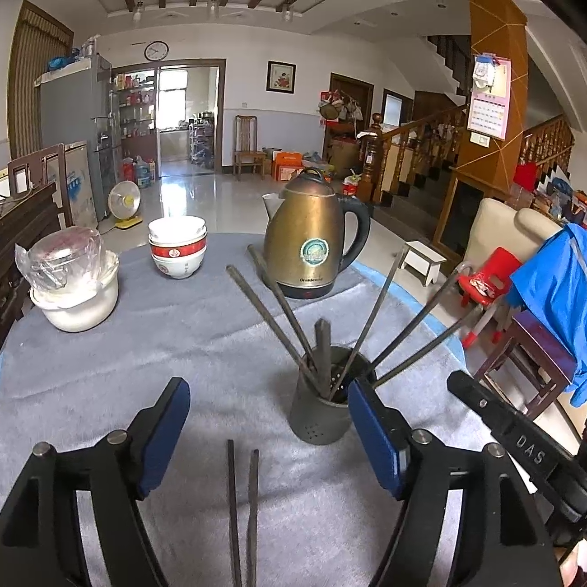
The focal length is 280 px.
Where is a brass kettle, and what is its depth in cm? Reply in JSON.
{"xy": [312, 244], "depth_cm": 46.5}
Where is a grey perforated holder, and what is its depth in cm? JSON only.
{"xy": [319, 412], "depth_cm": 25.3}
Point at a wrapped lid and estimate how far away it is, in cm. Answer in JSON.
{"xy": [75, 289], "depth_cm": 35.6}
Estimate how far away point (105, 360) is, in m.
0.374
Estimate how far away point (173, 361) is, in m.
0.388
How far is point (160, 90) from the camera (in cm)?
305.4
